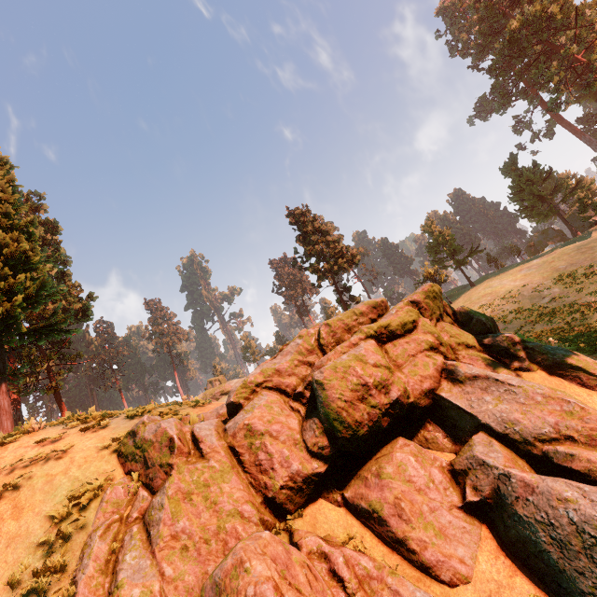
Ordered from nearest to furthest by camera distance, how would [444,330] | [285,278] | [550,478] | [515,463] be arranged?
1. [550,478]
2. [515,463]
3. [444,330]
4. [285,278]

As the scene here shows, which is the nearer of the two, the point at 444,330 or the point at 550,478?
the point at 550,478

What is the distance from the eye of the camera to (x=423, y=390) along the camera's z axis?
270 inches

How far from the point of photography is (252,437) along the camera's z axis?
20.7ft

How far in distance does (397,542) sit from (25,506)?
277 inches

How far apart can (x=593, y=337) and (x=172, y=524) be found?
70.1ft

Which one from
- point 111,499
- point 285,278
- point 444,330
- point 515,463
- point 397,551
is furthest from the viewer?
point 285,278

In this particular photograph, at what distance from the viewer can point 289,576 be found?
12.8 ft

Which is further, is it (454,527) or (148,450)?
(148,450)

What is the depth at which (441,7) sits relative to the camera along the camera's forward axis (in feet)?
219

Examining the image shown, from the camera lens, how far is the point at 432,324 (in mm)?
8844

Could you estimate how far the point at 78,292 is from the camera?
39.5 meters

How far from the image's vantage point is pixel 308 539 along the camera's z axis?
4.93 m

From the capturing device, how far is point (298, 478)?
5.71 m

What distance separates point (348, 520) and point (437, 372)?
3770 mm

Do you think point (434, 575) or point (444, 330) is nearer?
point (434, 575)

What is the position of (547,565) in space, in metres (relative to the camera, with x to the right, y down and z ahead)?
(3.34, 3.60, 4.02)

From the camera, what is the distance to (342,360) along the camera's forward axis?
6633 mm

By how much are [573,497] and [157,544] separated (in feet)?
20.8

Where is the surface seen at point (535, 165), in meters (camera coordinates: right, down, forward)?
(36.56, -20.47, 45.97)

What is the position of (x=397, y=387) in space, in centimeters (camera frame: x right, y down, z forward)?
(212, 190, 636)

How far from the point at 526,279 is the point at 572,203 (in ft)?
114

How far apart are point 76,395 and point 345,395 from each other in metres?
93.8
